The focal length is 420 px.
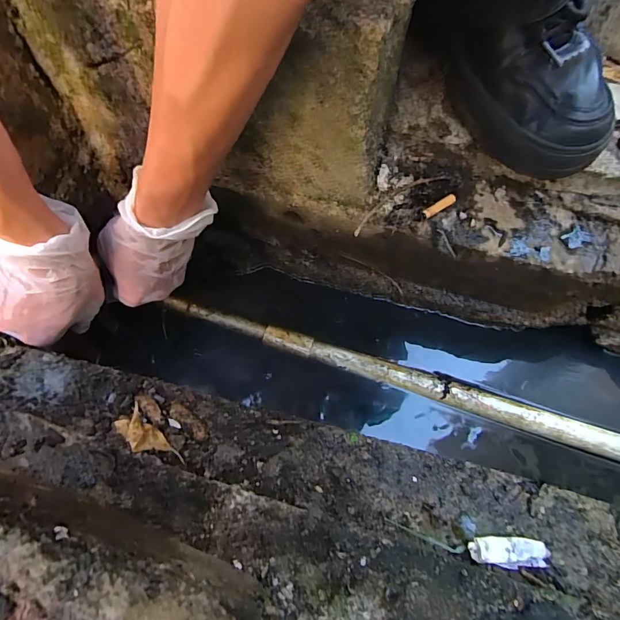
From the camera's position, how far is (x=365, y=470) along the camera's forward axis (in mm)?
282

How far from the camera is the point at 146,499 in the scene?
255 millimetres

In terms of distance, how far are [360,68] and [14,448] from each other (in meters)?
0.315

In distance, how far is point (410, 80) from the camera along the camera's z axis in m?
0.363

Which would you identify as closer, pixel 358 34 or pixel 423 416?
pixel 358 34

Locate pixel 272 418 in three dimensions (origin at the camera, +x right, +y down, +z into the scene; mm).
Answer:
(-26, 75, 291)

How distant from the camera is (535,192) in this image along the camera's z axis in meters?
0.366

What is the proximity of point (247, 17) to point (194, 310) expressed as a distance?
33.5cm

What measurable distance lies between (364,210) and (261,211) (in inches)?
3.88

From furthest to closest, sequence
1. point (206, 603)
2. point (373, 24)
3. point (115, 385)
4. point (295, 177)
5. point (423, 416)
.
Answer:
point (423, 416) > point (295, 177) > point (115, 385) > point (373, 24) > point (206, 603)

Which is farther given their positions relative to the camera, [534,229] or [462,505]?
[534,229]

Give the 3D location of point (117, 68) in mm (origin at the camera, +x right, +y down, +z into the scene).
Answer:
(-135, -169, 295)

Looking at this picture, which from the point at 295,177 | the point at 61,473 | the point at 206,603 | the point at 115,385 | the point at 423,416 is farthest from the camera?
the point at 423,416

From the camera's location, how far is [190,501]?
0.832 feet

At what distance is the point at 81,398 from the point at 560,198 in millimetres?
412

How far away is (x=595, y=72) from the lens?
0.967 ft

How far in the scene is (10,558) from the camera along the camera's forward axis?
124 mm

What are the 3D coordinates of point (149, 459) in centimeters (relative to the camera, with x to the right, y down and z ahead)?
(-10.0, 9.4, 26.4)

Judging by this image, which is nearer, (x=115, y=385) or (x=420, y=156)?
(x=115, y=385)

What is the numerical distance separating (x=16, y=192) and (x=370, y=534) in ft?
0.925

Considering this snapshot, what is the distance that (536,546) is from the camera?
0.258 m

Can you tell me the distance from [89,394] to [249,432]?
118 millimetres

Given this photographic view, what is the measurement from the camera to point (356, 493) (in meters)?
0.275
